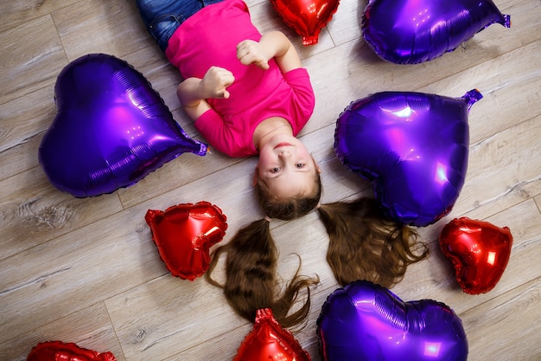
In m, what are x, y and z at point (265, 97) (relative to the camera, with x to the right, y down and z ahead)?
(-0.01, -0.22, 1.32)

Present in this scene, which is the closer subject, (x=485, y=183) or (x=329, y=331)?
(x=329, y=331)

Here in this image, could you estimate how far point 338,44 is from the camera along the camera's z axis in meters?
1.46

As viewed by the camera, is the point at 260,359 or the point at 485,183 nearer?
the point at 260,359

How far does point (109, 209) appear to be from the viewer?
1379mm

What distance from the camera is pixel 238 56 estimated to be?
121 centimetres

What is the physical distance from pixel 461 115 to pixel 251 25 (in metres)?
0.60

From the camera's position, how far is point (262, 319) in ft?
4.22

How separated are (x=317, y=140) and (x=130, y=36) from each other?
601 millimetres

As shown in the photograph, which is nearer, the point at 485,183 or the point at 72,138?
the point at 72,138

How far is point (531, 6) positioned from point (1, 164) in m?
1.57

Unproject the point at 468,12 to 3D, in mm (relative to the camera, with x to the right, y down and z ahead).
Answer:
(514, -435, 1317)

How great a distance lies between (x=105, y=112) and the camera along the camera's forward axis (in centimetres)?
120

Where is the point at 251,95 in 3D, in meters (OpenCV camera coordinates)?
(-0.05, -0.22, 1.32)

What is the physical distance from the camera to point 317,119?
1.43 meters

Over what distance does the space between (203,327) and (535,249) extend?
946 mm

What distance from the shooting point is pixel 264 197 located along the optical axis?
1280mm

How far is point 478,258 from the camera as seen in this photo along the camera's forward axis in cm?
129

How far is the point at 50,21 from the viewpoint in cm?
142

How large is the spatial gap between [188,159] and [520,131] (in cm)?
95

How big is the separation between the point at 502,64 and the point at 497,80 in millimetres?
52
